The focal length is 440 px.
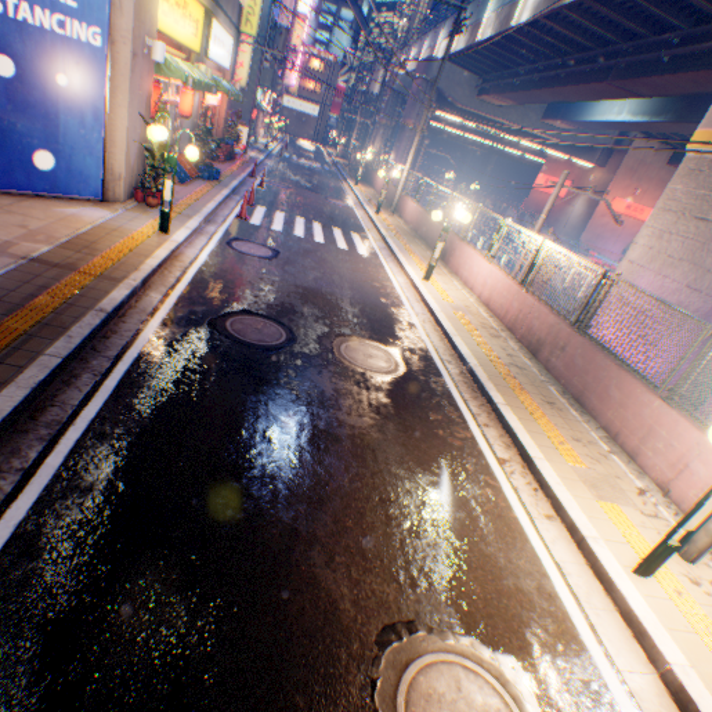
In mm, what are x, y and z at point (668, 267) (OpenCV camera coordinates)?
(6278, -1755, 9522)

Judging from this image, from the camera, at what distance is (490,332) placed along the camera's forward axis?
1103 cm

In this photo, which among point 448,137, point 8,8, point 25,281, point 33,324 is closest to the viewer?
point 33,324

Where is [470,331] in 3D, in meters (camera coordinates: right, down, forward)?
(2.65, -0.55, 10.63)

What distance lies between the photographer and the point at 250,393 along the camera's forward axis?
19.4 feet

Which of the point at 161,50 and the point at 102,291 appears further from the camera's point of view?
the point at 161,50

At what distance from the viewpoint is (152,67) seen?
11274 mm

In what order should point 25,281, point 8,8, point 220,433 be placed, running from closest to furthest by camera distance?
1. point 220,433
2. point 25,281
3. point 8,8

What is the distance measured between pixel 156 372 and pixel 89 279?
2522 millimetres

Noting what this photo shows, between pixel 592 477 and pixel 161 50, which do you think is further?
pixel 161 50

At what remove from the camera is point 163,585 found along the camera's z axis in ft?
10.7

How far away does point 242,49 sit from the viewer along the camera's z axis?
96.4 feet

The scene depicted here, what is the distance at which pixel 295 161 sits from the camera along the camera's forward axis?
126ft

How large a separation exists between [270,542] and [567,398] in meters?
6.81

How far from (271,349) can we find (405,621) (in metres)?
4.63

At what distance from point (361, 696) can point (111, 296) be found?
6.22 m

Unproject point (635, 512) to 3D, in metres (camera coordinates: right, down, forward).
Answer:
(3.63, 2.06, 5.96)

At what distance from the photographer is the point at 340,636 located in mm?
3383

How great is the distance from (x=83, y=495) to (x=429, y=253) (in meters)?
15.9

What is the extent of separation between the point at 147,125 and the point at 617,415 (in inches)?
477

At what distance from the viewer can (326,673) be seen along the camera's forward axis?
3105mm

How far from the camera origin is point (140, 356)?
586 centimetres

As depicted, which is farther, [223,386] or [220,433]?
[223,386]
